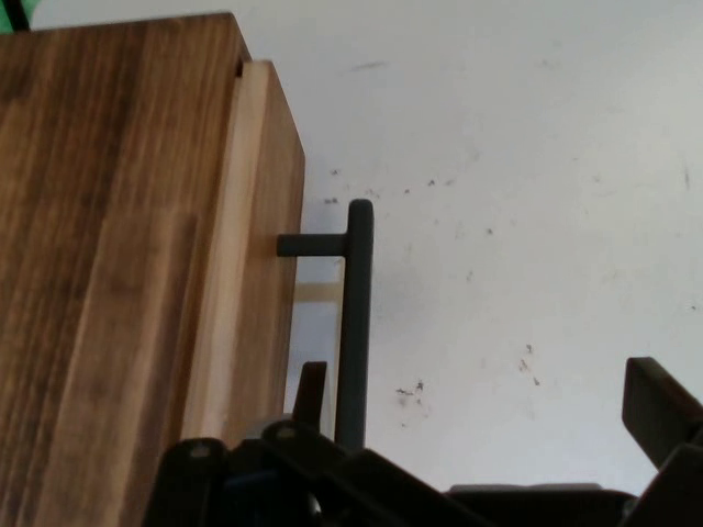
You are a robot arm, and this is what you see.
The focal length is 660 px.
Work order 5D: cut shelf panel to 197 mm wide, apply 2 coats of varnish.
Query: How far does the camera sit from point (460, 256) in m? Number only.
Result: 0.441
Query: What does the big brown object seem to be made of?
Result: It seems to be made of wood.
Query: Can you estimate how far point (628, 331) is from point (226, 17) in m? Number only.
Result: 0.300
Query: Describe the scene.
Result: A brown wooden piece of furniture with a dark bar handle on its front stands on the left, against a pale, whitish surface with scattered dark marks. Black gripper parts reach in along the bottom edge of the view.
Query: Which is farther out, point (602, 201) or the handle at (354, 328)?
Result: point (602, 201)
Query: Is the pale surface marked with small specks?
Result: Yes, there are small dark specks scattered on it.
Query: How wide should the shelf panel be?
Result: 197 mm
Query: In the actual world, the handle at (354, 328) is how far from point (469, 481) in m? Number only.
Result: 0.114
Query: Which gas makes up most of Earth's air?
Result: Nitrogen makes up most of Earth's air.
